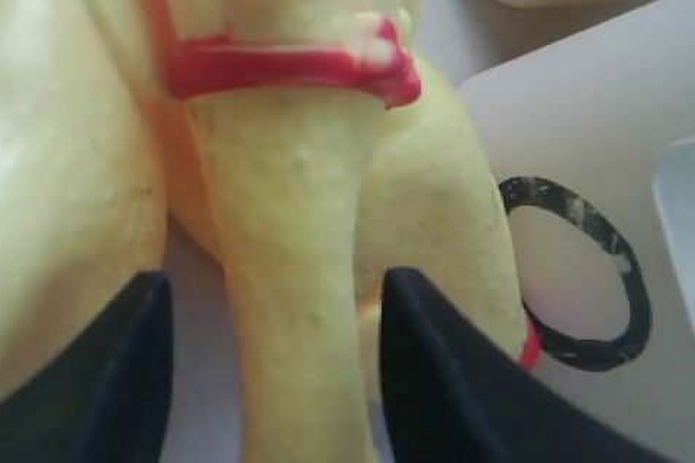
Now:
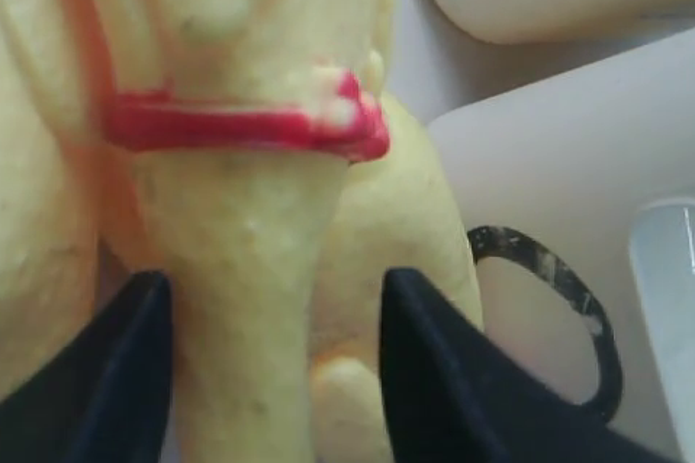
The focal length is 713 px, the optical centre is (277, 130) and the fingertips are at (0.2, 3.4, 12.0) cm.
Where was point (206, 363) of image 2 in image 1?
[266, 285]
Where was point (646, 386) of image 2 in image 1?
[674, 319]
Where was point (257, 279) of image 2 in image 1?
[310, 203]
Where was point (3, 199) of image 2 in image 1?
[93, 140]
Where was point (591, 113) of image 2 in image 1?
[612, 64]
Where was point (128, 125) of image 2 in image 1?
[193, 70]
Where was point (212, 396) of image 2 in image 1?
[273, 313]
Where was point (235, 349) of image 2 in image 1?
[291, 270]
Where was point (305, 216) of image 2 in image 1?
[350, 147]
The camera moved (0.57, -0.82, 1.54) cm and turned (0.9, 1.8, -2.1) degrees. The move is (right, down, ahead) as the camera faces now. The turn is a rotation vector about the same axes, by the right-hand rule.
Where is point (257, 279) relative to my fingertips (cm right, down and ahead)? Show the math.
Match in image 1: (310, 203)
Lens distortion: small
With the camera's turn undone = (310, 203) rotated by (-0.9, -1.8, 2.1) degrees = (285, 215)
Shift in y = 215 - 279 = -64 px
Pixels from centre = 215 - 130 = 85 px
Depth = (focal length * move down - pixels from centre * move ahead) / shift = (713 * (-0.82) - 85 * 1.54) / (-64) = (-584.66 - 130.9) / (-64) = -715.56 / (-64) = 11.2 cm
Right of the camera = (x - centre x) * depth / focal length = (257 - 277) * 11.2 / 713 = -0.3 cm
Down from the camera = (y - centre y) * depth / focal length = (279 - 130) * 11.2 / 713 = 2.3 cm
From the fingertips = (right, down, depth) - fingertips = (-0.3, 2.3, 11.2) - (0.2, 3.4, 12.0) = (-0.5, -1.1, -0.8) cm
Would the fingertips close on that exact spot? maybe
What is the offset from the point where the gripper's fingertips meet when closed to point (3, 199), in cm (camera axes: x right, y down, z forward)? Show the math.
Match in image 1: (93, 140)
Lens distortion: small
With the camera's turn undone = (93, 140) rotated by (-0.9, -1.8, 2.1) degrees = (68, 144)
Shift in x = 68 - 3 = 65 px
Pixels from centre = 68 - 277 = -209 px
Depth = (focal length * move right - pixels from centre * move ahead) / shift = (713 * 0.57 - (-209) * 1.54) / 65 = (406.41 - (-321.86)) / 65 = 728.27 / 65 = 11.2 cm
Right of the camera = (x - centre x) * depth / focal length = (3 - 277) * 11.2 / 713 = -4.3 cm
Down from the camera = (y - centre y) * depth / focal length = (199 - 130) * 11.2 / 713 = 1.1 cm
From the fingertips = (right, down, depth) - fingertips = (-4.3, 1.1, 11.2) - (0.2, 3.4, 12.0) = (-4.5, -2.3, -0.8) cm
Would the fingertips close on that exact spot? no
